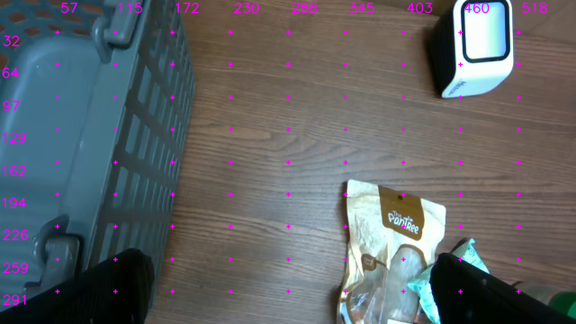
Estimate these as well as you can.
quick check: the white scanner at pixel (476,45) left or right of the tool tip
Right.
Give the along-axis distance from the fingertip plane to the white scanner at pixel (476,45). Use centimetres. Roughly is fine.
36 cm.
